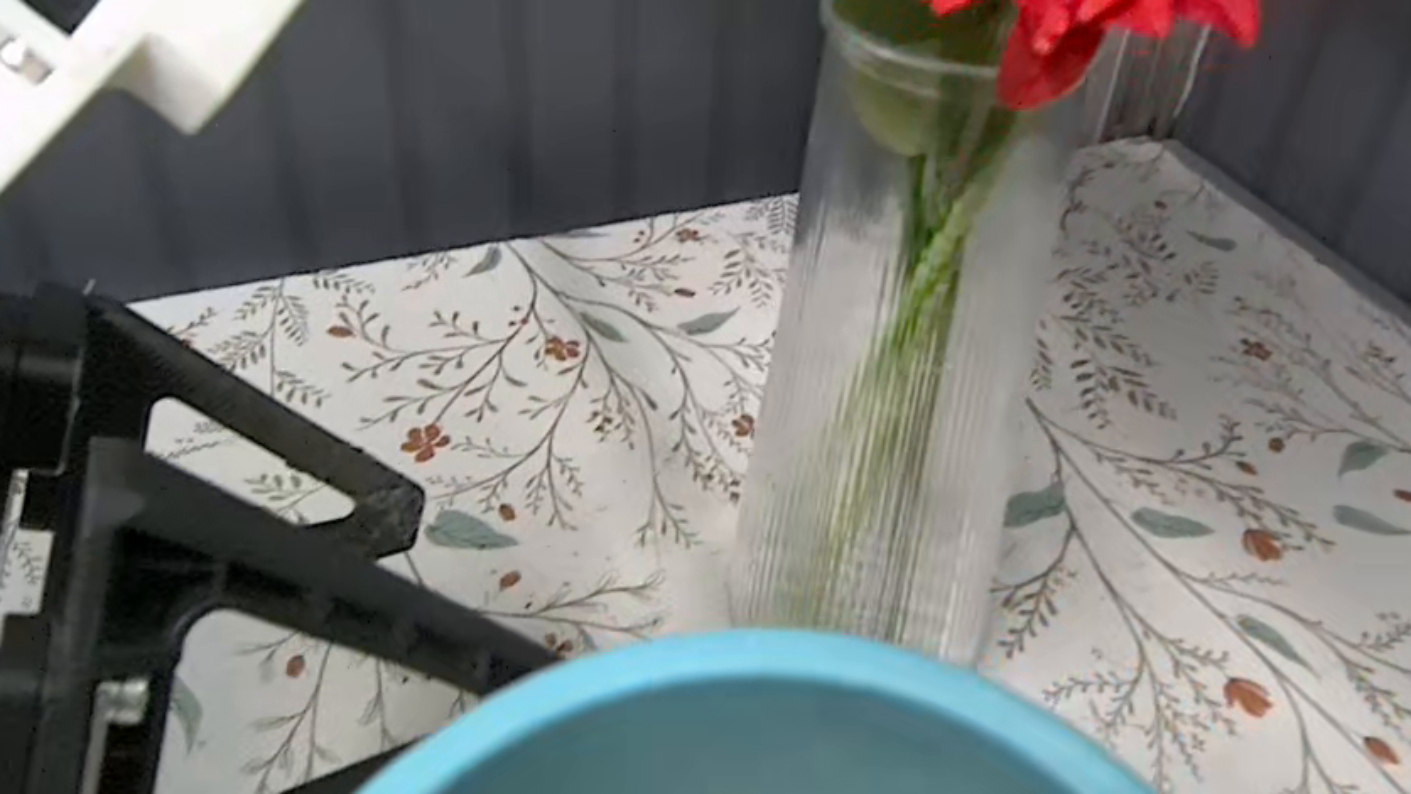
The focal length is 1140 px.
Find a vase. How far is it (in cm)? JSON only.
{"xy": [934, 173], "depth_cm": 27.3}
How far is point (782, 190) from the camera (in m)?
0.674
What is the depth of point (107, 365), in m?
0.227
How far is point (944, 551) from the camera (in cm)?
32.7
